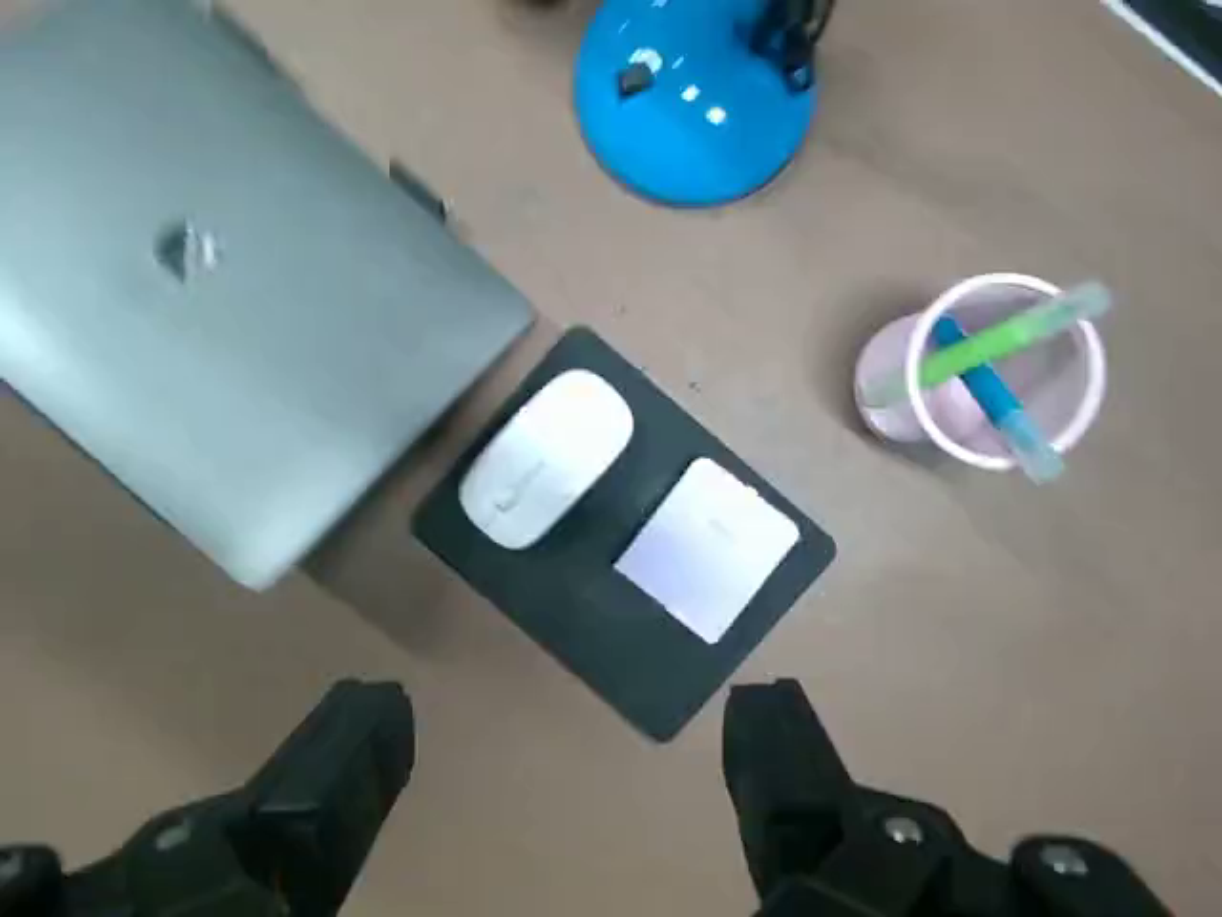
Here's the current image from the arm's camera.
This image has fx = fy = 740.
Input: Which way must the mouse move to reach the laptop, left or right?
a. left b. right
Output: a.
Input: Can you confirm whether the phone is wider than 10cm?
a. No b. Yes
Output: a.
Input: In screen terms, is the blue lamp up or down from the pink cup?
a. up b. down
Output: a.
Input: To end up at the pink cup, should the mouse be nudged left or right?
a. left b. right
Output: b.
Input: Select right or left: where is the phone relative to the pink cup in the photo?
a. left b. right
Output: a.
